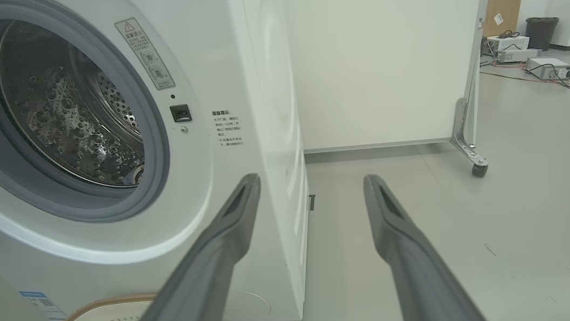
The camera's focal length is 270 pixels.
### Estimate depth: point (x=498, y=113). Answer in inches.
The camera is 47.4 in from point (x=498, y=113).

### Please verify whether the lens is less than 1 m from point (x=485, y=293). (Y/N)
Y

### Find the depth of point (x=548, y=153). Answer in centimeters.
86.6 cm from the camera.

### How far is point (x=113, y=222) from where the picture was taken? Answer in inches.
It's 16.8 in away.

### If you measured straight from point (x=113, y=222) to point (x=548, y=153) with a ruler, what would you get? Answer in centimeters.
Estimated: 129.5 cm.

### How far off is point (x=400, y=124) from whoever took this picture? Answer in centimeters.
91.1 cm.

